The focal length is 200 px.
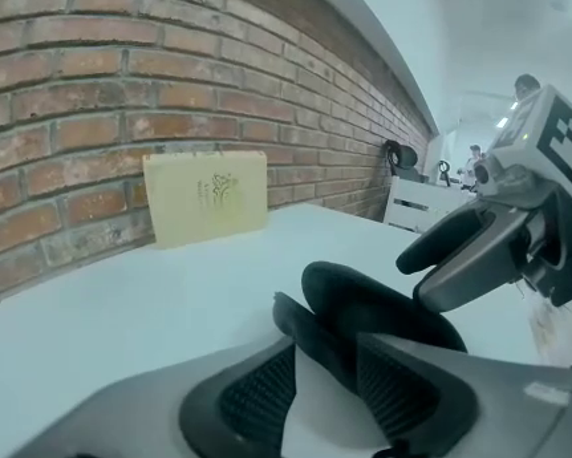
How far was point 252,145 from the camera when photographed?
48.8 centimetres

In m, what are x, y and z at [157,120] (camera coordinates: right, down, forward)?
(-0.242, -0.200, 0.326)

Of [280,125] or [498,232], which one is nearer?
[498,232]

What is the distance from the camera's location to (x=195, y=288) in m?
0.259

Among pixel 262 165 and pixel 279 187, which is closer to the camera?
pixel 262 165

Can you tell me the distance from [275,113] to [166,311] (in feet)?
1.665

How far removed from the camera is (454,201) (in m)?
0.703

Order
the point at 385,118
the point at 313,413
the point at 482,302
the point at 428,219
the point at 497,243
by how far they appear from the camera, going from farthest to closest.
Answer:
the point at 385,118
the point at 428,219
the point at 482,302
the point at 313,413
the point at 497,243

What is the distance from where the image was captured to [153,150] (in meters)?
0.338

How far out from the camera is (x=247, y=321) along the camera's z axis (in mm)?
209

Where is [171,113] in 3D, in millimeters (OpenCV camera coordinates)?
(-221, -218, 339)

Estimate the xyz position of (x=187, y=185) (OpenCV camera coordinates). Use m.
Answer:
(-0.174, -0.077, 0.342)

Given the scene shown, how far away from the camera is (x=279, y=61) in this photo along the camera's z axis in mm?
455

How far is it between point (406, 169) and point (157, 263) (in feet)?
4.135

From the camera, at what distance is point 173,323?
0.201 m

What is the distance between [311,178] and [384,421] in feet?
2.216

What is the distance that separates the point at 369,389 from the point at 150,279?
0.309m

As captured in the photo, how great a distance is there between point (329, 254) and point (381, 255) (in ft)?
0.332

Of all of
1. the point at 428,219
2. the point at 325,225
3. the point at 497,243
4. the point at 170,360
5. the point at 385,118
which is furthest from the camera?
the point at 385,118

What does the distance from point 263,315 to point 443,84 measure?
273.6 centimetres

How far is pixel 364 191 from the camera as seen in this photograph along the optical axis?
1.023 meters

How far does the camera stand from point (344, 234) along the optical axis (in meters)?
0.436

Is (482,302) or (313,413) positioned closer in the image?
(313,413)
